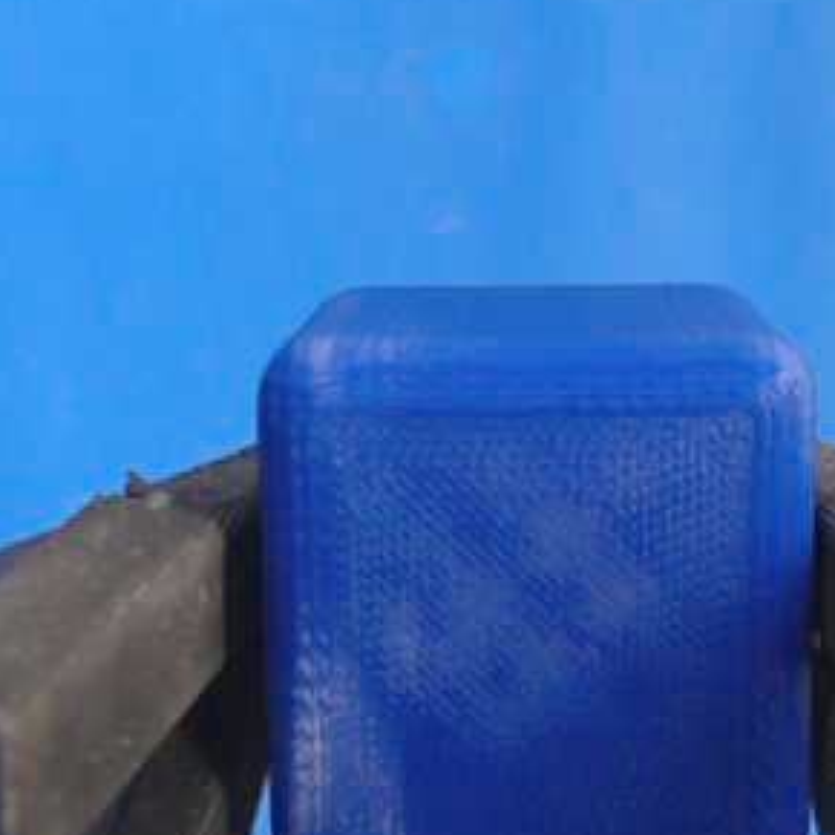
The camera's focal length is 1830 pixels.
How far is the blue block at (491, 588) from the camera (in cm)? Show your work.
Physical span ≈ 3.8 cm
Endpoints: (267, 592), (814, 583)
Span in pixels = √((814 − 267)² + (592 − 583)²) = 547 px
Depth = focal length × physical span / span in pixels = 1830 × 3.8 / 547 = 12.7 cm
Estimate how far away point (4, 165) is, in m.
0.353
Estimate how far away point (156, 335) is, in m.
0.358
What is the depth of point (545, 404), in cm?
12.6
